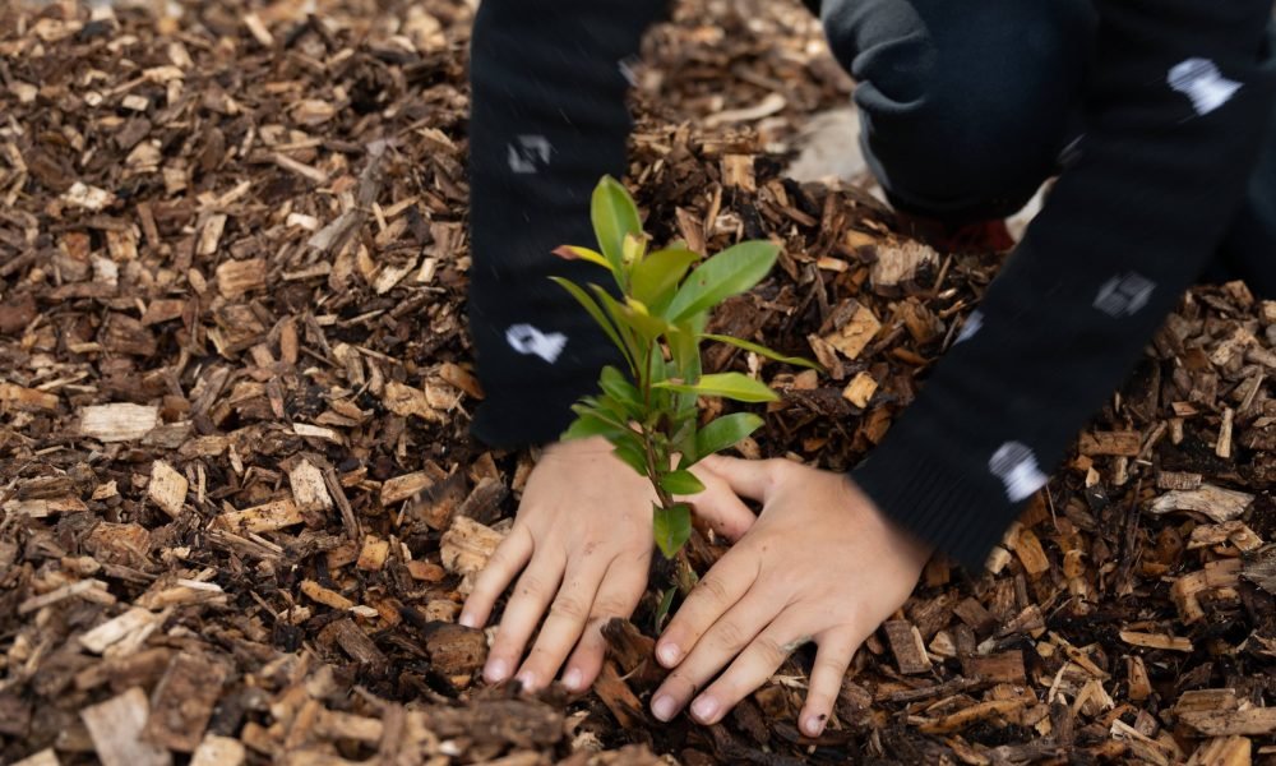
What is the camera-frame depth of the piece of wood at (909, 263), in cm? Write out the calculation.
Edge pixels: (871, 268), (939, 261)
Actual span across the view ≈ 3.6 cm
Apparent span = √((939 - 871)² + (268 - 261)²) = 68 px
Focal length ≈ 1820 px
Depth = focal length × actual span / apparent span = 1820 × 3.6 / 68 = 96.4 cm
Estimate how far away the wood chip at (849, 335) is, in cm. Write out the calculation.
Edge pixels: (836, 351), (874, 314)
Actual span across the view ≈ 2.8 cm
Apparent span = √((874 - 836)² + (351 - 314)²) = 53 px
Depth = focal length × actual span / apparent span = 1820 × 2.8 / 53 = 96.2 cm
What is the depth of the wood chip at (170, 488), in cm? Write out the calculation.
Edge pixels: (167, 463), (167, 515)
Actual span across the view ≈ 2.5 cm
Apparent span = 515 - 463 = 52 px
Depth = focal length × actual span / apparent span = 1820 × 2.5 / 52 = 87.5 cm
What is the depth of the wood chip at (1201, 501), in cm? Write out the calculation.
Edge pixels: (1154, 498), (1246, 510)
Actual span across the view ≈ 4.6 cm
Apparent span = √((1246 - 1154)² + (510 - 498)²) = 93 px
Depth = focal length × actual span / apparent span = 1820 × 4.6 / 93 = 90.0 cm
